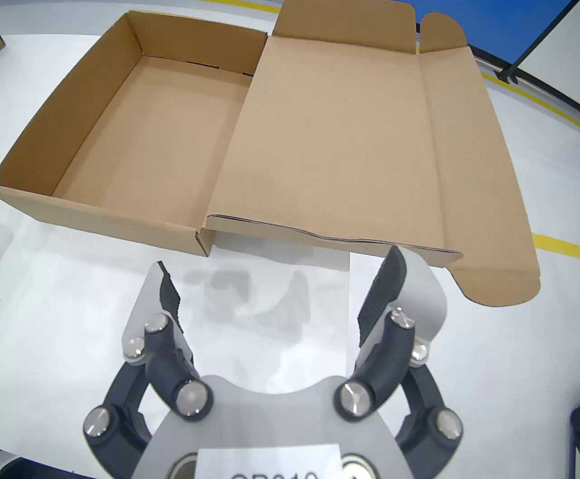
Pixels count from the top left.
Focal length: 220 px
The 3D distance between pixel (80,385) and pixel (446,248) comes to 33.3 cm.
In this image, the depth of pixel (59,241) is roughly 22.0 cm.
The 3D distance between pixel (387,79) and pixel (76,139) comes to 37.6 cm.
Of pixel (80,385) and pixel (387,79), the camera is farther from pixel (387,79).
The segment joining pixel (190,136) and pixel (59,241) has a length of 18.7 cm.
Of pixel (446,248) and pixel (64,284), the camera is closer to pixel (446,248).
